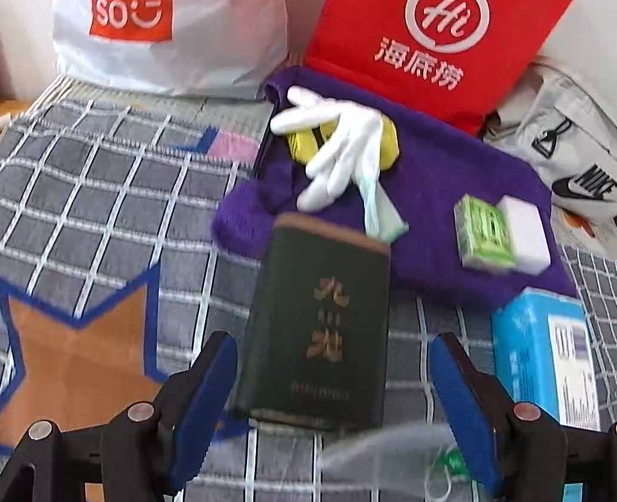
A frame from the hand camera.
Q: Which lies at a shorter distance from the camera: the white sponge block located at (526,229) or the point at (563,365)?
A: the point at (563,365)
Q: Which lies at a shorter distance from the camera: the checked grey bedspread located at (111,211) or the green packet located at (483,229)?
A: the checked grey bedspread
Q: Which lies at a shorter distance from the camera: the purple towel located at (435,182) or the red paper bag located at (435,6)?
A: the red paper bag
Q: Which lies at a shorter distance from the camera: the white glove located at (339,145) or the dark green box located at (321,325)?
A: the dark green box
